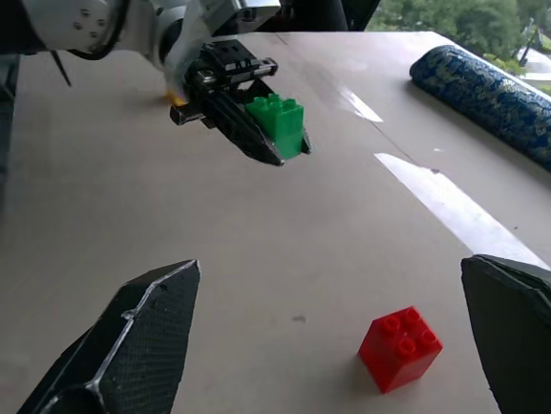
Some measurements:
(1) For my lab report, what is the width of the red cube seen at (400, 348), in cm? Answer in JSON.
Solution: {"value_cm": 4.6}
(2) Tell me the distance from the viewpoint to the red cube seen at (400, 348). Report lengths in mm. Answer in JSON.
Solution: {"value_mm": 208}
